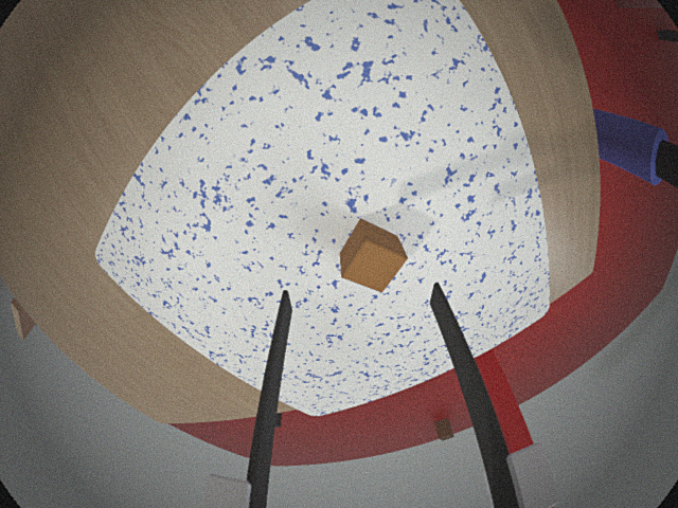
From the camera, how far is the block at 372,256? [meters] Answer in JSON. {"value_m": 0.176}
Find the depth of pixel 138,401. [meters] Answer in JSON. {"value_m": 0.453}
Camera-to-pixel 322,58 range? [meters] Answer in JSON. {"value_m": 0.134}
